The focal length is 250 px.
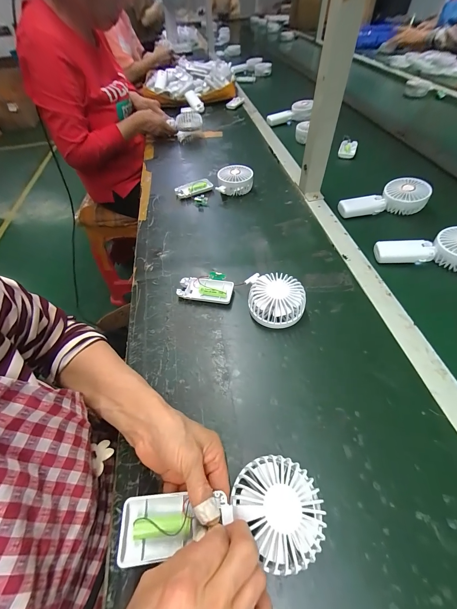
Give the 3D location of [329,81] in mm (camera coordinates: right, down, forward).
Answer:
(190, -419, 473)

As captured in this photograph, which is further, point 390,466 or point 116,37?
point 116,37

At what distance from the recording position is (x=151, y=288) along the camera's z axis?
0.460 meters

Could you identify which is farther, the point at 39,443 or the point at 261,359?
the point at 261,359

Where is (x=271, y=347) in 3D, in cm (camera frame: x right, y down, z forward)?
(6.4, 6.4, 37.8)

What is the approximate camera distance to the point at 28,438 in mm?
199

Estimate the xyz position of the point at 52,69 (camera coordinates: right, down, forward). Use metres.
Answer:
(-0.405, -0.542, 0.581)

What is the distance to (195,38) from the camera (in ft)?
5.210

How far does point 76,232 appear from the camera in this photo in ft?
3.238

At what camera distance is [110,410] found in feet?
0.908

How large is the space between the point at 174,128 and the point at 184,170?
7.64 inches

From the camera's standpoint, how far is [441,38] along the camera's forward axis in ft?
4.400

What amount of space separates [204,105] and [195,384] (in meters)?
1.047

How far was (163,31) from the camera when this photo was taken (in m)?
1.437

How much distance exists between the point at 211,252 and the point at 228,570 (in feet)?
1.477

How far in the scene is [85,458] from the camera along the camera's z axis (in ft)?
0.782

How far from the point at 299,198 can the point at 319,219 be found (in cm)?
8.9

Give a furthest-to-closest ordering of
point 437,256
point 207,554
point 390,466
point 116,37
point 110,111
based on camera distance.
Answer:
point 116,37 → point 110,111 → point 437,256 → point 390,466 → point 207,554

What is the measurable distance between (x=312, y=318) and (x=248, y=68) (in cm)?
136.8

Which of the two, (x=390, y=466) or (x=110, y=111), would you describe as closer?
(x=390, y=466)

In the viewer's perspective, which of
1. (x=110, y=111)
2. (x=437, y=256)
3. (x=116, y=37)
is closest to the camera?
(x=437, y=256)

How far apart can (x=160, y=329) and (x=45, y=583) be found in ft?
0.909

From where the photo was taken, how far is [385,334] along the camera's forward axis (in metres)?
0.375
